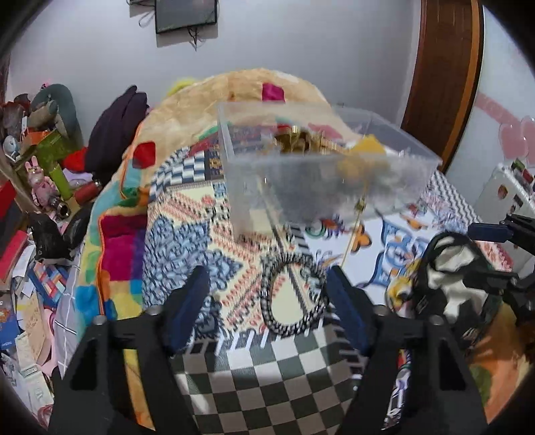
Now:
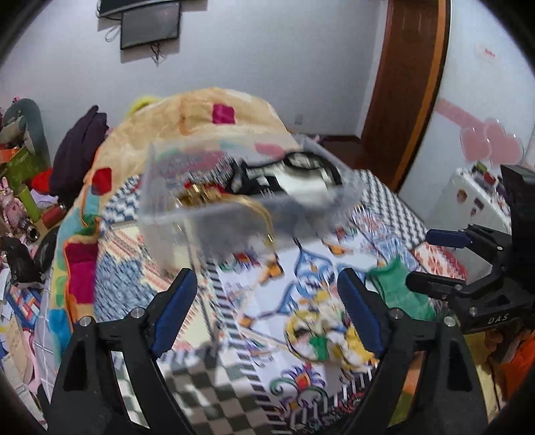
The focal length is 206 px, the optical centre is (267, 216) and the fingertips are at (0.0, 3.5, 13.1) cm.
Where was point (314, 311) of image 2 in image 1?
[412, 279]
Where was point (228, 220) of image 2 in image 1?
[323, 175]
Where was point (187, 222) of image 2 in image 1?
[278, 173]
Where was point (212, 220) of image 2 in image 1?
[307, 173]
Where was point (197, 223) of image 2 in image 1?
[291, 175]
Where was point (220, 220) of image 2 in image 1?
[315, 174]
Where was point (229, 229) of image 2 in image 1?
[321, 187]
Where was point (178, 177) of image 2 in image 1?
[243, 143]
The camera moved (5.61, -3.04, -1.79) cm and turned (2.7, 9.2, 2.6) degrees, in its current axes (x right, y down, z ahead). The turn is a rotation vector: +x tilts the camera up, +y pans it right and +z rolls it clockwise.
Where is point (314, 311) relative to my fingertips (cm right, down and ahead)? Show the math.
Same point in image 1: (412, 279)
Lens distortion: too large to triangulate
Depth ≈ 18.2 cm
Right of the camera ≈ 4.5 cm
Down from the camera ≈ 9.3 cm
From the fingertips = (right, down, depth) - fingertips = (4.5, 9.3, 18.2) - (0.0, 3.5, 13.1) = (4.5, 5.8, 5.1) cm
Would closing now pinch that exact spot? no
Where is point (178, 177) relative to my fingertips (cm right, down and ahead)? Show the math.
Same point in image 1: (243, 143)
Lens distortion: too large to triangulate
Depth ≈ 31.1 cm
Right of the camera ≈ -14.7 cm
Down from the camera ≈ -6.4 cm
From the fingertips = (right, down, depth) - fingertips = (-14.7, -6.4, 31.1) - (0.0, 3.5, 13.1) = (-14.7, -9.9, 18.0) cm
Would closing now pinch that exact spot? no
